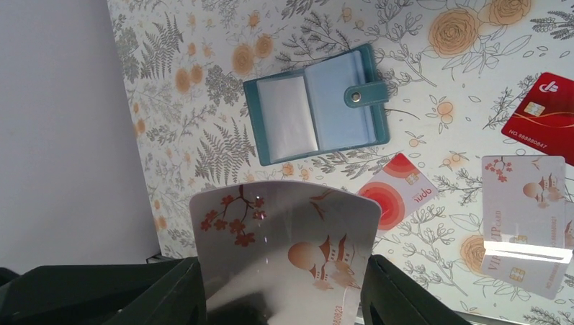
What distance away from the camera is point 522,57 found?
0.245 m

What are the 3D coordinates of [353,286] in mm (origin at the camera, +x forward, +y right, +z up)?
(100, 21, -40)

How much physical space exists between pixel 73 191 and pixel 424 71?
651 millimetres

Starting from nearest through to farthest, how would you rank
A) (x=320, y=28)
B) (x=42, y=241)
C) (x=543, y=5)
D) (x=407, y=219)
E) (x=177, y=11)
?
(x=543, y=5), (x=407, y=219), (x=320, y=28), (x=177, y=11), (x=42, y=241)

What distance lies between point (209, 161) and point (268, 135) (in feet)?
0.627

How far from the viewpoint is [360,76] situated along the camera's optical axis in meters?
0.318

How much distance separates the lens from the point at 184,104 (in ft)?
1.716

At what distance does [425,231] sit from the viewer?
0.315 metres

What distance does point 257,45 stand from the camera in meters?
0.405

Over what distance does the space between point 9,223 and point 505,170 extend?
725mm

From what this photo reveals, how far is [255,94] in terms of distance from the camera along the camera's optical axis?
0.362 meters

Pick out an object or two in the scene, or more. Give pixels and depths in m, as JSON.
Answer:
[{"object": "red-circle card", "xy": [400, 192], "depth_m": 0.324}, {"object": "card holder", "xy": [313, 106], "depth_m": 0.353}, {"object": "red card", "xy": [551, 117], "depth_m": 0.241}]

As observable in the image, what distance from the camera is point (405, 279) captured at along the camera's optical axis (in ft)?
0.244

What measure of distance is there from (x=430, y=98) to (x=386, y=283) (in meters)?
0.257

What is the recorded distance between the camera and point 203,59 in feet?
1.556

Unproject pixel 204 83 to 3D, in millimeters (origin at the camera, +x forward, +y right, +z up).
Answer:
(484, -131, 125)

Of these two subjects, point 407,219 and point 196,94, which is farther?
point 196,94

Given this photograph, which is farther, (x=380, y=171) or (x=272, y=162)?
(x=272, y=162)
